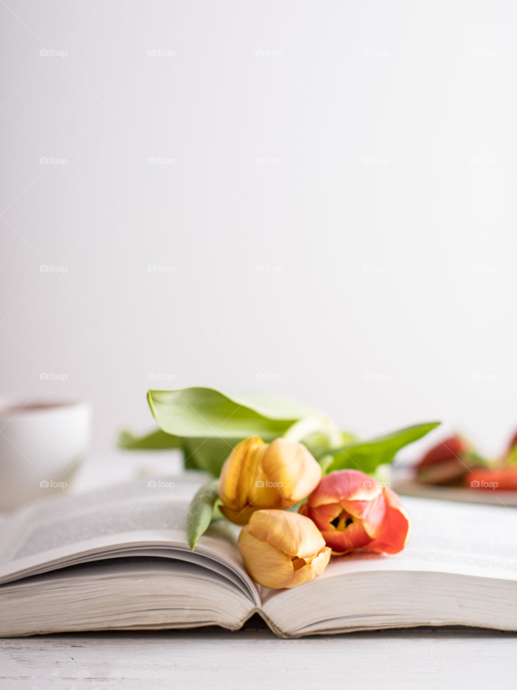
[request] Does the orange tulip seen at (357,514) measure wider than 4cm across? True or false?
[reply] True
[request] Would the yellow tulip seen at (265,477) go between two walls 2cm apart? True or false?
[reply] False
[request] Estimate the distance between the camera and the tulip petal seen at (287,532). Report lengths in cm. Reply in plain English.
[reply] The camera is separated from the tulip petal seen at (287,532) by 45.2cm.
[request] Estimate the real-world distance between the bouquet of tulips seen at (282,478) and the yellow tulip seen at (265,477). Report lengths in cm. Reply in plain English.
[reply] The yellow tulip seen at (265,477) lies at a distance from the bouquet of tulips seen at (282,478) of about 1.0cm.
